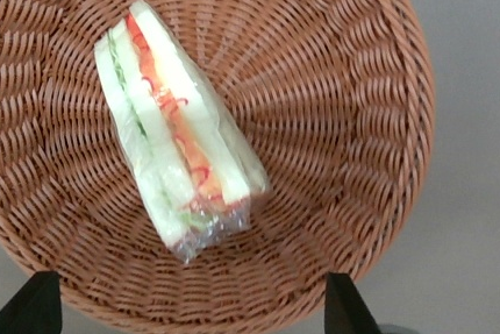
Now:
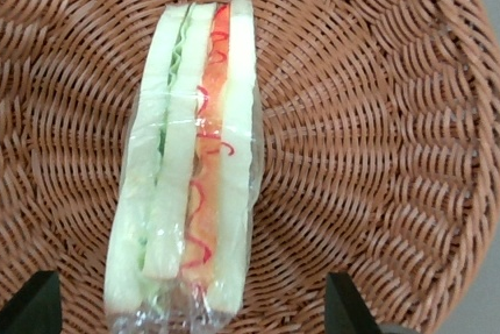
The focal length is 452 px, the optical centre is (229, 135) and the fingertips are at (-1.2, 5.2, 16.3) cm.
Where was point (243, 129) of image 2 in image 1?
[185, 82]
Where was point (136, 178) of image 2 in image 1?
[136, 160]
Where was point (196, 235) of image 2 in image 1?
[194, 166]
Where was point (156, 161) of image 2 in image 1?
[143, 141]
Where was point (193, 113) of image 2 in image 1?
[149, 96]
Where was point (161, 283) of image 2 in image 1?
[189, 208]
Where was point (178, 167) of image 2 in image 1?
[158, 134]
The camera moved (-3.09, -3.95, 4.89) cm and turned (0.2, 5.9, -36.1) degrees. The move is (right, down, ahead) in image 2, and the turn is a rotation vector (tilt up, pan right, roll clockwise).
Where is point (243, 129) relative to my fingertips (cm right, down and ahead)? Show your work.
Match in image 1: (185, 82)
Lens distortion: small
Corrected for the turn = (185, 82) rotated by (-0.2, -5.9, 36.1) degrees = (180, 53)
Shift in y = 53 - 129 = -76 px
Pixels from centre = 53 - 135 = -82 px
Depth = (focal length * move down - pixels from centre * move ahead) / shift = (452 * (-3.95) - (-82) * 4.89) / (-76) = (-1785.4 - (-400.98)) / (-76) = -1384.42 / (-76) = 18.2 cm
Right of the camera = (x - centre x) * depth / focal length = (243 - 229) * 18.2 / 452 = 0.6 cm
Down from the camera = (y - centre y) * depth / focal length = (129 - 135) * 18.2 / 452 = -0.2 cm
From the fingertips = (right, down, depth) - fingertips = (0.6, -0.2, 18.2) - (-1.2, 5.2, 16.3) = (1.8, -5.4, 1.9) cm
Between the fingers? no
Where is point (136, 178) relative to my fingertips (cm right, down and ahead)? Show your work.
Match in image 1: (136, 160)
Lens distortion: small
Corrected for the turn = (136, 160) rotated by (-0.2, -5.9, 36.1) degrees = (92, 87)
Shift in y = 87 - 178 = -91 px
Pixels from centre = 87 - 135 = -48 px
Depth = (focal length * move down - pixels from centre * move ahead) / shift = (452 * (-3.95) - (-48) * 4.89) / (-91) = (-1785.4 - (-234.72)) / (-91) = -1550.68 / (-91) = 17.0 cm
Right of the camera = (x - centre x) * depth / focal length = (136 - 229) * 17.0 / 452 = -3.5 cm
Down from the camera = (y - centre y) * depth / focal length = (178 - 135) * 17.0 / 452 = 1.6 cm
From the fingertips = (right, down, depth) - fingertips = (-3.5, 1.6, 17.0) - (-1.2, 5.2, 16.3) = (-2.3, -3.6, 0.7) cm
Between the fingers? no
